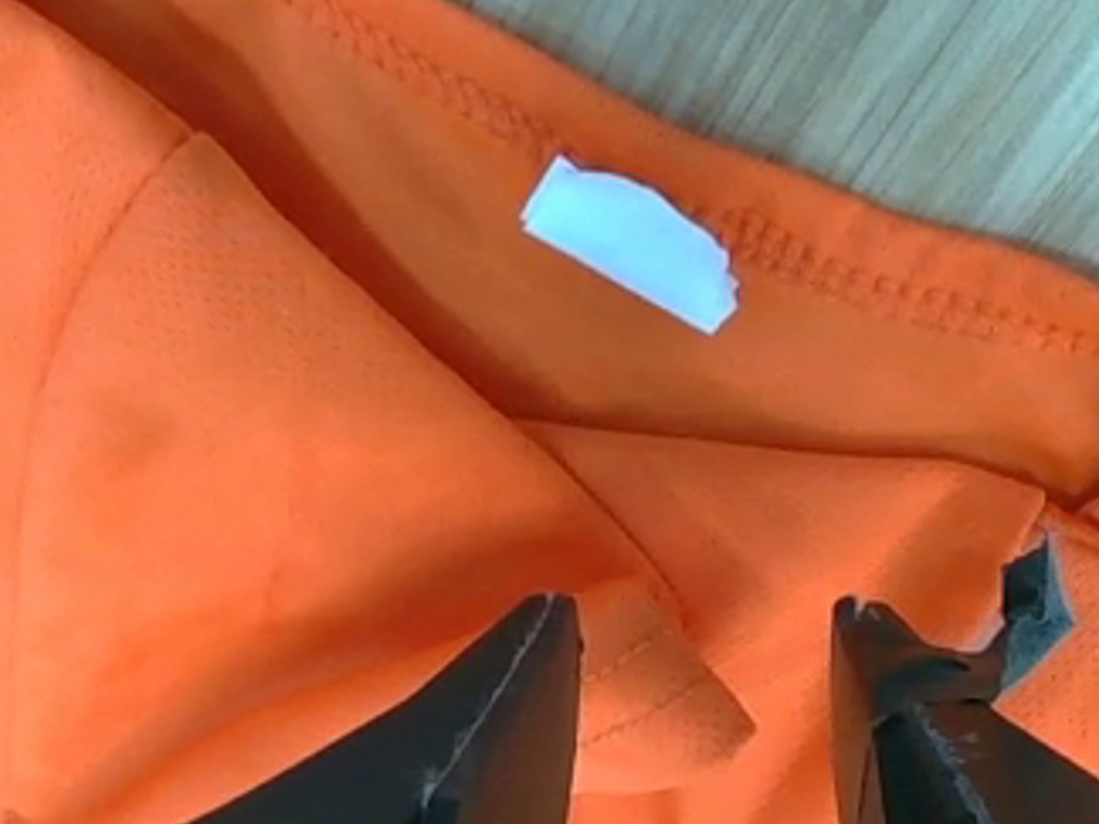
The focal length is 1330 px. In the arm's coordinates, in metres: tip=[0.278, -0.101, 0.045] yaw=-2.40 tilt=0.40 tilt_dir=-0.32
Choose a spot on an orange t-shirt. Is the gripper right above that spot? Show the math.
Orange t-shirt: pixel (120, 384)
Going straight down, the gripper lands at: (749, 494)
Error right in the image ≈ -0.076 m
Error up in the image ≈ 0.016 m
Image right, in the arm's axes = (cos(yaw), sin(yaw)) = (cos(-2.40), sin(-2.40)) = (-0.737, -0.675)
Image up, in the arm's axes = (-sin(yaw), cos(yaw)) = (0.675, -0.737)
Move = error right × image right + error up × image up = -0.076 × (-0.737, -0.675) + 0.016 × (0.675, -0.737) = (0.067, 0.040) m
Goal = tip + move = (0.278, -0.101) + (0.067, 0.040) = (0.345, -0.061) m
Distance to move = √(0.067² + 0.040²) = 0.078 m
Lined up (within 0.02 m)? 0.078 ≥ 0.02, so no
